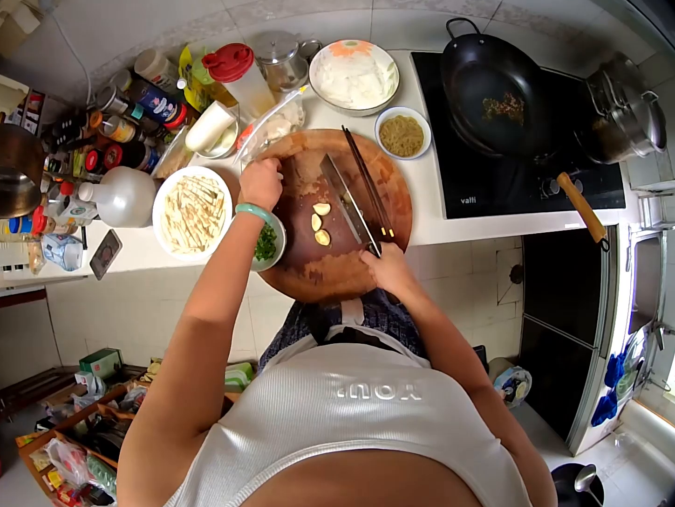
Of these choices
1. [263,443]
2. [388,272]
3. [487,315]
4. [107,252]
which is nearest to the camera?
[263,443]

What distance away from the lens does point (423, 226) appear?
2.154ft

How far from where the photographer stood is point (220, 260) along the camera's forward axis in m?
0.389

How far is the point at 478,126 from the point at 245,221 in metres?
0.540

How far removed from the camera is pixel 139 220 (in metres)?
0.552

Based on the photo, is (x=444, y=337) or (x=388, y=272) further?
(x=388, y=272)

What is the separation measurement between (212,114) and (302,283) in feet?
1.392

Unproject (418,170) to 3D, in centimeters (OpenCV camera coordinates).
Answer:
(19.4, -19.3, 63.7)

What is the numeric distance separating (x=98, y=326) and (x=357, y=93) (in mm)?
2255

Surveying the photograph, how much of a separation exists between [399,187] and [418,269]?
0.979m

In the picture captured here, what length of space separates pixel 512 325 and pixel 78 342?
3.202 meters

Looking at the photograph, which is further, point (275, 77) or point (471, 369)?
point (275, 77)

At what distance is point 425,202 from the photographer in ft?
2.131

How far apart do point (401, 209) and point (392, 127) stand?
186 mm

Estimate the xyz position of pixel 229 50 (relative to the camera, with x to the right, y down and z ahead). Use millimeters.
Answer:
(-187, -373, 401)

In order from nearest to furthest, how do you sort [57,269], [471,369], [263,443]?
[263,443], [471,369], [57,269]

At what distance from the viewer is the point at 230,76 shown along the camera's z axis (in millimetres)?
427

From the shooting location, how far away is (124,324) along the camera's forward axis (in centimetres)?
155.8

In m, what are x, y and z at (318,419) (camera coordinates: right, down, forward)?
(-0.013, 0.142, 0.217)

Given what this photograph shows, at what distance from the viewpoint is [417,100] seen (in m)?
0.631

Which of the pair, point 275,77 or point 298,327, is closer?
point 298,327

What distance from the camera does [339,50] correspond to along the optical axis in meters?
0.563

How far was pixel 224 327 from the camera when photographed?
0.364 metres
